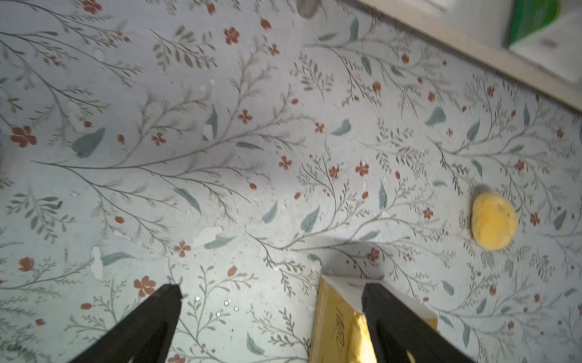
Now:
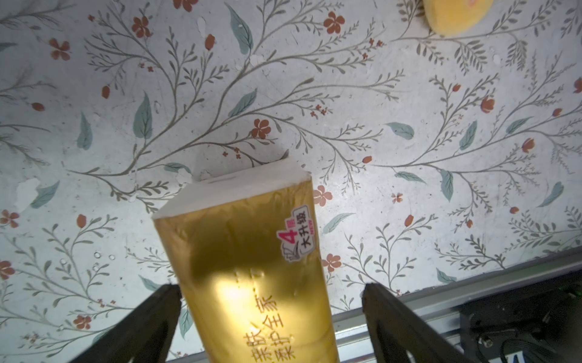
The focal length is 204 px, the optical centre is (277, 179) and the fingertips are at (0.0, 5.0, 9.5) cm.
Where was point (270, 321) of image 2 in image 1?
out of view
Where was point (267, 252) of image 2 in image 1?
out of view
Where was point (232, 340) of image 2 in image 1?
out of view
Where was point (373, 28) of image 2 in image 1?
[445, 223]
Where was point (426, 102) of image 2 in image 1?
[463, 275]
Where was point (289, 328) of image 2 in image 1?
out of view
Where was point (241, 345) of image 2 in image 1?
out of view
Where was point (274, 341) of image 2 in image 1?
out of view
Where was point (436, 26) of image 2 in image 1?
[478, 239]
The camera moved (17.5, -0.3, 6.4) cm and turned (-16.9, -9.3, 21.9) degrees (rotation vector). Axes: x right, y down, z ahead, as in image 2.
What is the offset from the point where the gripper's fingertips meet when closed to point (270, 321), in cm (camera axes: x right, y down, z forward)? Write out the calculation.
Same point in image 1: out of view, so can't triangulate
Depth ≈ 10.8 cm
Right of the camera ≈ -0.3 cm
Down from the camera ≈ 7.1 cm
From the fingertips = (right, down, depth) - fingertips = (-0.3, 7.1, 10.8) - (0.0, 5.0, 9.5) = (-0.3, 2.1, 1.3) cm
Would closing now pinch that exact spot? no
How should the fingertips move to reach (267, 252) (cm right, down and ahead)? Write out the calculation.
Same point in image 1: out of view, so can't triangulate
Depth ≈ 10.0 cm
Right of the camera ≈ -0.5 cm
Down from the camera ≈ 3.4 cm
From the fingertips = (right, down, depth) - fingertips = (-0.5, 3.4, 10.0) - (0.0, 5.0, 9.5) = (-0.5, -1.6, 0.5) cm
Would closing now pinch that exact spot? maybe
